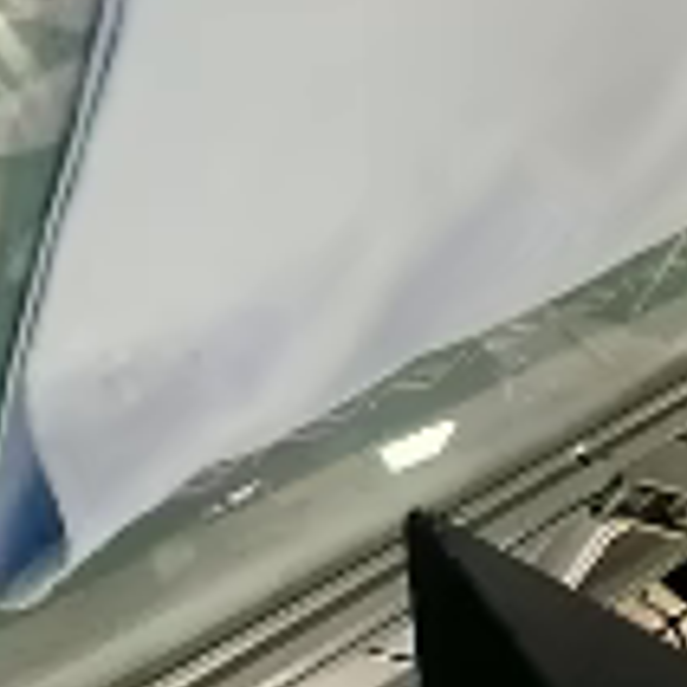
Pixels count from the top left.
From the lens, pixel (560, 281) is about 37.1 cm away.
The camera is separated from pixel (618, 573) by 57.8 cm.
Measured from the camera, pixel (521, 379) is 40.2 cm away.
Depth comparison of pixel (346, 139) and pixel (230, 618): the farther is pixel (230, 618).
From the lens, pixel (534, 359) is about 39.9 cm away.
Between pixel (560, 281) and pixel (230, 618), the distance is 11.0 cm.
The distance between the lens and pixel (372, 346) is 31.6 cm.
